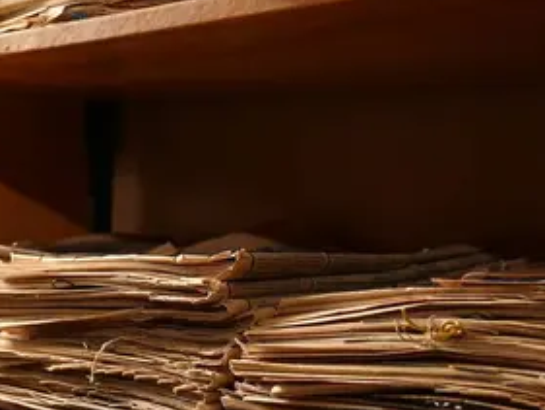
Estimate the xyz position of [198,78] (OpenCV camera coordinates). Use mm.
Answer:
(-108, -183, 1604)

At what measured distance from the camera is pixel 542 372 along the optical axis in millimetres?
896

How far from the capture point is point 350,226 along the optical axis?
1686 millimetres

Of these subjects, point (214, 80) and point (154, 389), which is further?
point (214, 80)

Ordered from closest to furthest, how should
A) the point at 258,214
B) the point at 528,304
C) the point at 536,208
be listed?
1. the point at 528,304
2. the point at 536,208
3. the point at 258,214

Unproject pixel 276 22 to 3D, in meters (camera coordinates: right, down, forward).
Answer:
(0.00, -0.18, 1.12)

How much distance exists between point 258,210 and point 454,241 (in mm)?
366

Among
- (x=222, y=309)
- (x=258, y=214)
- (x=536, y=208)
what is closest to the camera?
(x=222, y=309)

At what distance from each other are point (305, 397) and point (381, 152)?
680 millimetres

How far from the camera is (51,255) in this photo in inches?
54.8

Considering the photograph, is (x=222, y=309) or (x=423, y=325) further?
(x=222, y=309)

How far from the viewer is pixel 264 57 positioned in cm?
136

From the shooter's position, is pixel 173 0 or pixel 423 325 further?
pixel 173 0

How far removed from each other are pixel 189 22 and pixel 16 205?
0.85 meters

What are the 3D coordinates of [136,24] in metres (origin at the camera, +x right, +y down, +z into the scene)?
(-0.15, -0.19, 1.18)

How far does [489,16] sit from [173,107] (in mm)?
936

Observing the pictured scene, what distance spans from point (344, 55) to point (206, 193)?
0.62m

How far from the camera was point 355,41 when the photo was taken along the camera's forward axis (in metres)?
1.22

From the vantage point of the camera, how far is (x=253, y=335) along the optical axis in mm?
1086

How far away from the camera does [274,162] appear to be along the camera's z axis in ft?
5.84

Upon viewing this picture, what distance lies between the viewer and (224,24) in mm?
1122

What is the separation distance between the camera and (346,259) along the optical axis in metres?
1.25

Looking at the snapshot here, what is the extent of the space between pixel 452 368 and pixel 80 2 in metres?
0.64
